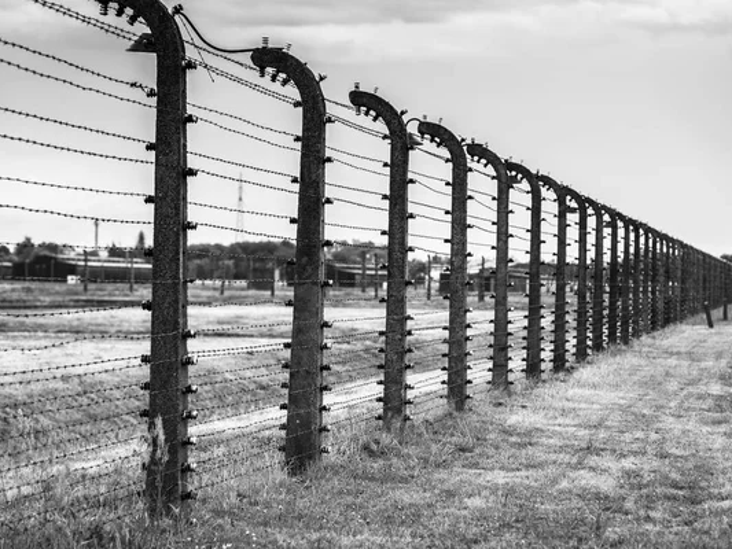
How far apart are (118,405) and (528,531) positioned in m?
10.1

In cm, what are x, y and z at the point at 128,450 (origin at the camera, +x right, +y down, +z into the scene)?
(-247, 183, 1053)

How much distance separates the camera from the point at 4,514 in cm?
659

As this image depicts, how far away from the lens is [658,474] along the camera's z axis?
789 cm

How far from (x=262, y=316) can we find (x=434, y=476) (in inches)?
1139

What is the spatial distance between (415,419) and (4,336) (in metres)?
17.2

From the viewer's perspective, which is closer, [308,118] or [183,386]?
[183,386]

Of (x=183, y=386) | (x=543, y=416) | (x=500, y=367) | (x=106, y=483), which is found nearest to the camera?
(x=183, y=386)

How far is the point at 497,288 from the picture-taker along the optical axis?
13.6m

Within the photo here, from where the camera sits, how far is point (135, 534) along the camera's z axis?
18.6ft

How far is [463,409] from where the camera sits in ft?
36.7

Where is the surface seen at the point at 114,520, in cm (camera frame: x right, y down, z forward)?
(-143, 140, 577)

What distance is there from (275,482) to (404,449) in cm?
167

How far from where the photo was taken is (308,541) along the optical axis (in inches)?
229

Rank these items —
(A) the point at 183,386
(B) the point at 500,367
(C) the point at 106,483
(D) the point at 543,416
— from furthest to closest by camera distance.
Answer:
(B) the point at 500,367
(D) the point at 543,416
(C) the point at 106,483
(A) the point at 183,386

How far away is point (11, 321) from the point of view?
30.3 metres

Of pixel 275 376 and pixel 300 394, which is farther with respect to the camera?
pixel 275 376

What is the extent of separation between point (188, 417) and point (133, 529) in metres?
0.80

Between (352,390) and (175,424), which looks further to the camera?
(352,390)

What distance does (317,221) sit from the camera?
785 centimetres

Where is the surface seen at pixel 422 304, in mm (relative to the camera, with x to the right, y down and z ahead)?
(2559, 1342, 46134)

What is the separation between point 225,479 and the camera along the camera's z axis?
7.23 meters

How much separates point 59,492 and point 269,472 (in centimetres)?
201
